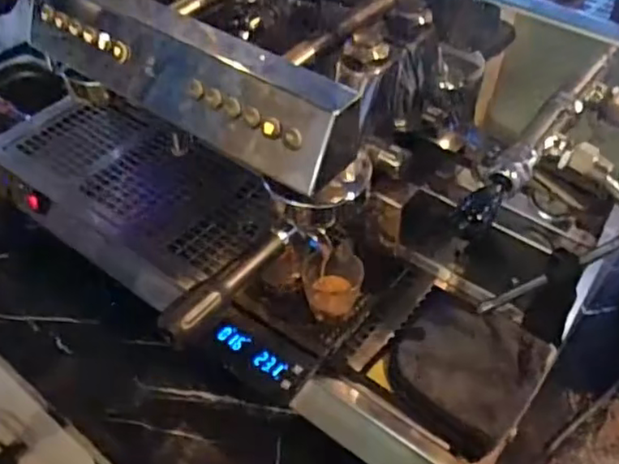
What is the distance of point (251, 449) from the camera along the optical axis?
71.8cm

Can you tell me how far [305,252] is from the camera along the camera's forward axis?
61.9 centimetres

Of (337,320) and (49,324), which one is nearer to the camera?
(337,320)

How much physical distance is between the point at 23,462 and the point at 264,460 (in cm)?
119.6

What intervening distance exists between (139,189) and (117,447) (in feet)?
1.002

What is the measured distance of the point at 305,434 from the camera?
0.723 m

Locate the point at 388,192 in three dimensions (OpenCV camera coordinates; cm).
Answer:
(7.5, -3.7, 60.5)

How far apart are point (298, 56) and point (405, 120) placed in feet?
0.369

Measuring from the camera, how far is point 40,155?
0.855 meters

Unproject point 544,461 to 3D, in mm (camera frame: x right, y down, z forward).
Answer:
(263, 257, 706)

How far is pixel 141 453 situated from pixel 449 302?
1.277 feet

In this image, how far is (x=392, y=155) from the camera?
56.9cm

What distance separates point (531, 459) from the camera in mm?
711

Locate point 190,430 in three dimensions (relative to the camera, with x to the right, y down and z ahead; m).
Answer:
(-0.137, 0.229, 0.740)

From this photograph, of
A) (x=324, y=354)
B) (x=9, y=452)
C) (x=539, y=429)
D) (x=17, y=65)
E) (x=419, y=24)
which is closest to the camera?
(x=419, y=24)

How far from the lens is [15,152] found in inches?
33.72

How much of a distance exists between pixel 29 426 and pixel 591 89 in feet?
5.403

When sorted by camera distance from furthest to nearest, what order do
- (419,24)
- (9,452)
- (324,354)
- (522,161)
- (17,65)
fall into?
(9,452) → (17,65) → (324,354) → (419,24) → (522,161)

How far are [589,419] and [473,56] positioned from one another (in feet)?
1.441

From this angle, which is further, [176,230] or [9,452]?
[9,452]

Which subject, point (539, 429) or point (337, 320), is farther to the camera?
point (539, 429)

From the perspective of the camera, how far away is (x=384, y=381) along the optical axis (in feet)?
1.985

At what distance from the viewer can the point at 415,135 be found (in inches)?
23.33
